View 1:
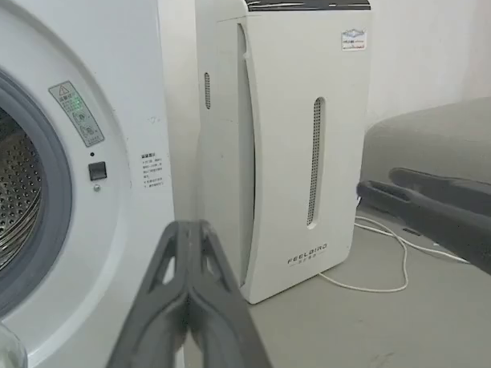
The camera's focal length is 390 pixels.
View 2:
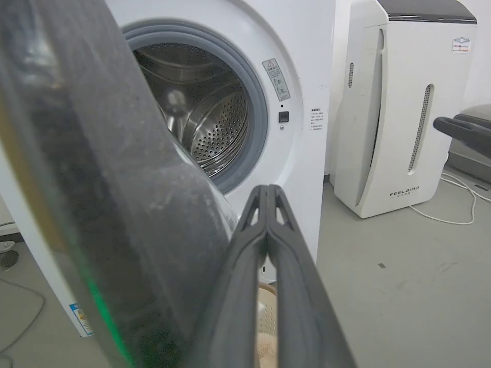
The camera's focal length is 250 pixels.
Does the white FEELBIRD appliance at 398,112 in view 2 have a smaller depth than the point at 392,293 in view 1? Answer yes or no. yes
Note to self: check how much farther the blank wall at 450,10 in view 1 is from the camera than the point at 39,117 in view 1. about 127.0 centimetres
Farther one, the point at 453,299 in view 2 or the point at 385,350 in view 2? the point at 453,299 in view 2
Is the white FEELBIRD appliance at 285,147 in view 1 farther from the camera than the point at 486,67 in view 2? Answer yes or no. no
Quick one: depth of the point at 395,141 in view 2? about 78.7 centimetres
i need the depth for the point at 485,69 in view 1 about 197.7 centimetres
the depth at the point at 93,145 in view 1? about 46.9 centimetres
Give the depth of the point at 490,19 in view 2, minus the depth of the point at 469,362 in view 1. 15.5 centimetres
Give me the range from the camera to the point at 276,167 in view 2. about 55.8 centimetres
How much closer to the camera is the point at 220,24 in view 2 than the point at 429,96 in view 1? 135.2 centimetres
